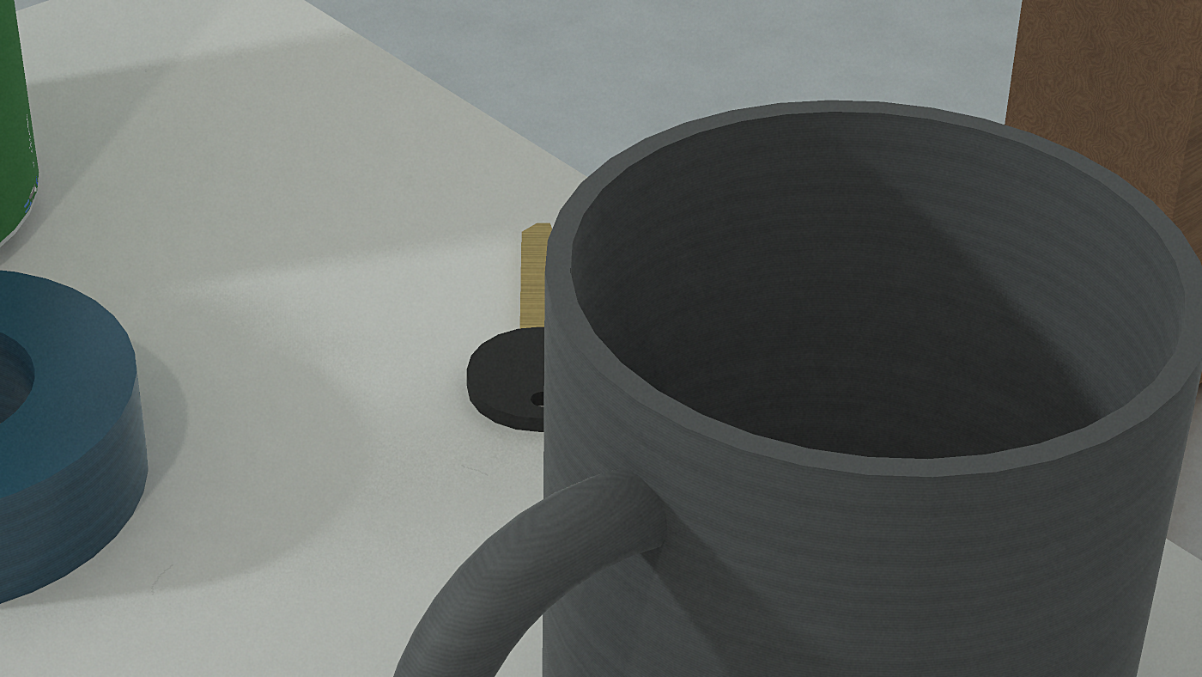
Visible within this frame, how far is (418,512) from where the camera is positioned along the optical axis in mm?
359

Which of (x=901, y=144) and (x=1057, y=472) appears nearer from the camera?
(x=1057, y=472)

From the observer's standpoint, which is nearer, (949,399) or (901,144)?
(901,144)

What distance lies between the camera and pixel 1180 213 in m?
1.738

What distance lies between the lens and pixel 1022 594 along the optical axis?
256 millimetres

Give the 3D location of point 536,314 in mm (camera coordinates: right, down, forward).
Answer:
(-11, -4, 398)

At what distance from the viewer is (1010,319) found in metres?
0.313

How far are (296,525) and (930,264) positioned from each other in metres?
0.107

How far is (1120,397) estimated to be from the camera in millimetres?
298

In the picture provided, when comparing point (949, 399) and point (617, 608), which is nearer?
point (617, 608)

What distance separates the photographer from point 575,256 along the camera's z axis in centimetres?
28.1

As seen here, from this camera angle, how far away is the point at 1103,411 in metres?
0.303

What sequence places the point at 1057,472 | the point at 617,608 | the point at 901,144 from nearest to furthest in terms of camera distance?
the point at 1057,472, the point at 617,608, the point at 901,144

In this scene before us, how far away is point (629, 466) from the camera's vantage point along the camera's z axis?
25.9 centimetres

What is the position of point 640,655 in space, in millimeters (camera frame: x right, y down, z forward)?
(5, 37, 273)

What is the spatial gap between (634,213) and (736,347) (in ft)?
0.113

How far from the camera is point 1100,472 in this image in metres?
0.251

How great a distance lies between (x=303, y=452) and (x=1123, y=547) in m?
0.151

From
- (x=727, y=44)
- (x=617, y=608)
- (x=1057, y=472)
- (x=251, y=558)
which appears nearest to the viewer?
(x=1057, y=472)

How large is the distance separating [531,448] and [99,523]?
0.227 feet

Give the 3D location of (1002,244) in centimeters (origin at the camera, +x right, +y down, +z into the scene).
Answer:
(5.3, -1.2, 30.8)

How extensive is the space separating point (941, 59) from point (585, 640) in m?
2.110

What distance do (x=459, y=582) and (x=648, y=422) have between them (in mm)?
27
